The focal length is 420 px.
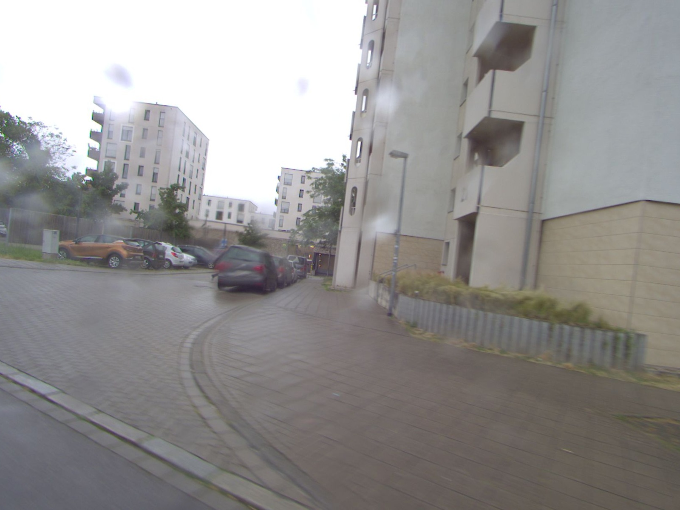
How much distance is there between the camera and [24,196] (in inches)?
1714

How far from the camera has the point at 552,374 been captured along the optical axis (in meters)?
7.06

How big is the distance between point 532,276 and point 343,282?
12549 millimetres

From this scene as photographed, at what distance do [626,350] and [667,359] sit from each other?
42.8 inches

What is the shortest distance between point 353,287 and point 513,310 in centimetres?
1429

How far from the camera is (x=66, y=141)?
4504 centimetres

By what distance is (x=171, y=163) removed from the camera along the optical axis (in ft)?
219

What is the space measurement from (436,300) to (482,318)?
1318mm

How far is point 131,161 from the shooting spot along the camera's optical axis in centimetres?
6621

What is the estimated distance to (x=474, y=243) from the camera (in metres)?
14.6

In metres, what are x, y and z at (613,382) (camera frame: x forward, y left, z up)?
(6.89, -4.48, -2.02)

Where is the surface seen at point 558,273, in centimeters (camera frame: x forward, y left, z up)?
(1094, -566, -48)

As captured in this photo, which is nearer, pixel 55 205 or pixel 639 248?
pixel 639 248

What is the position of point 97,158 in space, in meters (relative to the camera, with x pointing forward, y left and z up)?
(66.25, 38.37, 14.62)

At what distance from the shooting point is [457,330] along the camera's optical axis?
9340 mm

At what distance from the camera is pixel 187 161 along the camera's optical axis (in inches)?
2886

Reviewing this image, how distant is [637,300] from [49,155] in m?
52.1

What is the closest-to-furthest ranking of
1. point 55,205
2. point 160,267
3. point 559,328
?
point 559,328 < point 160,267 < point 55,205

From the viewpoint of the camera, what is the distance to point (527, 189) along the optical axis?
12.0 m

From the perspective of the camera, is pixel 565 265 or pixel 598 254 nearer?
pixel 598 254

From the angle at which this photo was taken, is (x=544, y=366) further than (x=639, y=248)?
No

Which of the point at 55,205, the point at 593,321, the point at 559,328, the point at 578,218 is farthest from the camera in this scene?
the point at 55,205

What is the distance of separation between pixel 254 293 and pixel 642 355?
12.2 meters
